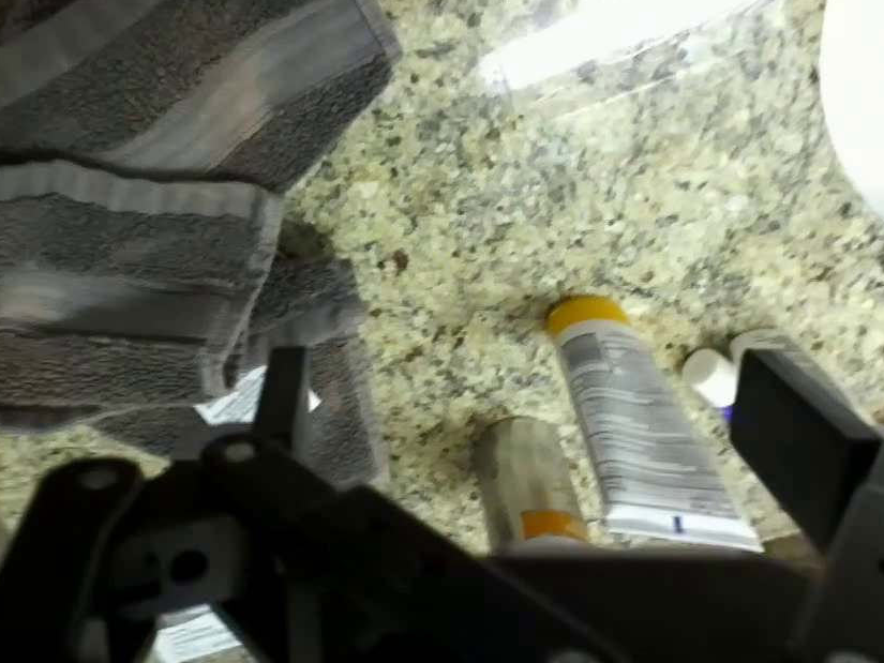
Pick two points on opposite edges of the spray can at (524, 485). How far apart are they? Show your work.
True size ≈ 4.9 cm
Endpoints: (482, 496), (570, 475)
Apparent size = √((570 - 482)² + (496 - 475)²) = 90 px
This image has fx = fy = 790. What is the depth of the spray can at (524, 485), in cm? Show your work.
Depth = focal length × true size / apparent size = 790 × 4.9 / 90 = 43.0 cm
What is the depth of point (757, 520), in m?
0.51
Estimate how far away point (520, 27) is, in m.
0.37
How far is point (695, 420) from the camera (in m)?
0.47
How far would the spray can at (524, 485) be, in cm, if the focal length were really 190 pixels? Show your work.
Depth = focal length × true size / apparent size = 190 × 4.9 / 90 = 10.3 cm
